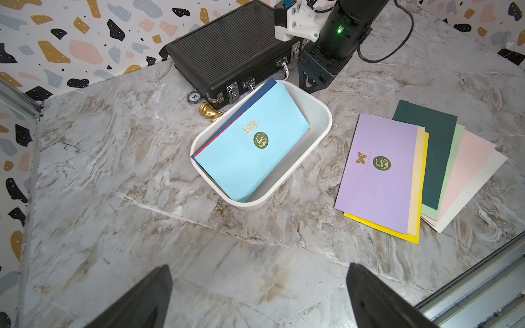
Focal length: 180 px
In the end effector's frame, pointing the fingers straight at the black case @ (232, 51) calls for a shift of 0.059 metres to the left and 0.125 metres up.
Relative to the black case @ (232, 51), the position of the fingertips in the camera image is lower.
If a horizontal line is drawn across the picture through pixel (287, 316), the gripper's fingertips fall above it.
